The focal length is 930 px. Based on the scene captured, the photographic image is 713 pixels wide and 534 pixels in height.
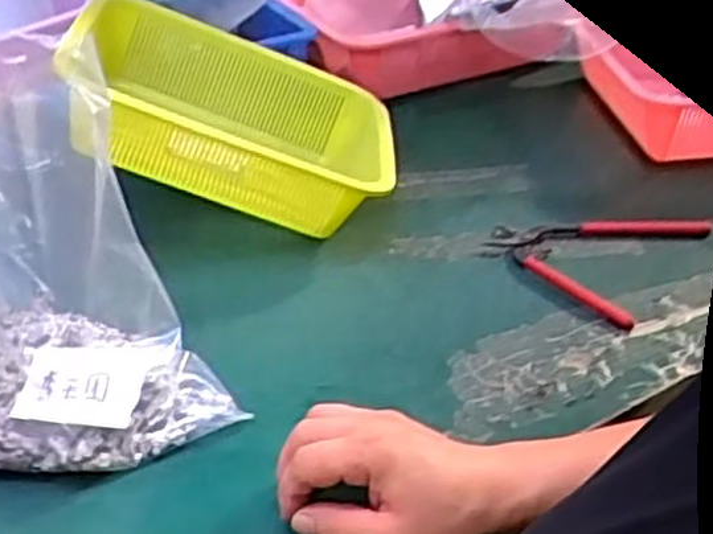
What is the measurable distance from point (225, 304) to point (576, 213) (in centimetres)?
30.4

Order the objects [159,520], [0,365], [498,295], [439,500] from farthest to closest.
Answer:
[498,295], [0,365], [159,520], [439,500]

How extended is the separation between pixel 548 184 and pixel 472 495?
0.42 metres

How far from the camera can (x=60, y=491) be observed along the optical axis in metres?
0.52

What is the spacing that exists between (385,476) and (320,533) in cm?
5.1

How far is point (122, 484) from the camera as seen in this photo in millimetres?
526

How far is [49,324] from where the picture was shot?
59.7cm

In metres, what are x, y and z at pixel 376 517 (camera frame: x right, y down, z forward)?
(0.010, 0.125, 0.465)

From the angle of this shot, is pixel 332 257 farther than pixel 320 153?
No

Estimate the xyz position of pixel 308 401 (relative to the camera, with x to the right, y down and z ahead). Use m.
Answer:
(-0.030, 0.085, 0.586)

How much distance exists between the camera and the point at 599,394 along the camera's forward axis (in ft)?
1.92

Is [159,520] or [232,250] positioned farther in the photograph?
[232,250]

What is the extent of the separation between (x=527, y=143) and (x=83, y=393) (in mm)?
509

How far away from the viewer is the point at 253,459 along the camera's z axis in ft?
1.78

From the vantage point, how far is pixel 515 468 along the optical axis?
19.00 inches

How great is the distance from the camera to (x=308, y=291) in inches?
27.15

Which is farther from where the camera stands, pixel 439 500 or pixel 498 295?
pixel 498 295

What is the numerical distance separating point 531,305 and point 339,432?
23.7cm

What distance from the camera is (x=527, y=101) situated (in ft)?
3.21

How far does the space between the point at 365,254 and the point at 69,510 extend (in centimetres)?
31.4

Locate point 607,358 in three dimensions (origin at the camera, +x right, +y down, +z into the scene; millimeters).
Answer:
(164, 60, 613)

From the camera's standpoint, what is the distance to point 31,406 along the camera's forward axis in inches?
21.07

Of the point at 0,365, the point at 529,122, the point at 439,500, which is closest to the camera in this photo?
the point at 439,500
